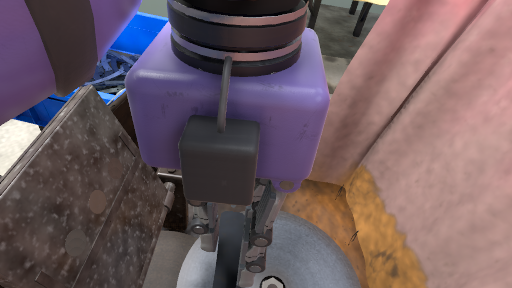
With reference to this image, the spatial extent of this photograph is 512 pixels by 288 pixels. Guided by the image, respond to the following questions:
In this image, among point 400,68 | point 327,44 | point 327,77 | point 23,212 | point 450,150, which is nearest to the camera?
point 23,212

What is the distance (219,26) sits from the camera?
11.9 centimetres

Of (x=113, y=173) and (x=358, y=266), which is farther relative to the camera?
(x=358, y=266)

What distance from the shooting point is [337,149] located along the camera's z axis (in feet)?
1.451

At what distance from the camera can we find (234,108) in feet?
0.436

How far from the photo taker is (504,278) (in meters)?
0.241

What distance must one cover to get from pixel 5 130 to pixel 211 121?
5.646ft

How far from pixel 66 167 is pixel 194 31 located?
0.152m

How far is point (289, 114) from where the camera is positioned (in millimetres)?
133

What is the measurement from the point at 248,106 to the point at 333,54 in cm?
112.1

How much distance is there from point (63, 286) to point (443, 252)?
32.3 centimetres

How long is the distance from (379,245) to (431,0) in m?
0.290

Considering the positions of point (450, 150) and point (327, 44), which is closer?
point (450, 150)

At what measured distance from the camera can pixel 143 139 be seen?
0.487ft

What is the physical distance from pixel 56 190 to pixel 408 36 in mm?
375

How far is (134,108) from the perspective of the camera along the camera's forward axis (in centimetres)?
13.8

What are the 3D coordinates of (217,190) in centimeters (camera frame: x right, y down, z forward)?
(-1.7, 2.0, 13.6)

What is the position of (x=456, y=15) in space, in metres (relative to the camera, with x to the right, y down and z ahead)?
(0.212, -0.136, 0.330)

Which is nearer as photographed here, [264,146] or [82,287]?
[264,146]

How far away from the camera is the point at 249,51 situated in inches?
5.00

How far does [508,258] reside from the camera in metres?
0.253

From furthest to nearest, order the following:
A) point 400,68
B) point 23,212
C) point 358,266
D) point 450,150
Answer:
point 358,266 → point 400,68 → point 450,150 → point 23,212

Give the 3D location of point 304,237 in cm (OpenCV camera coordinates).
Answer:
(5.3, 10.2, 34.2)
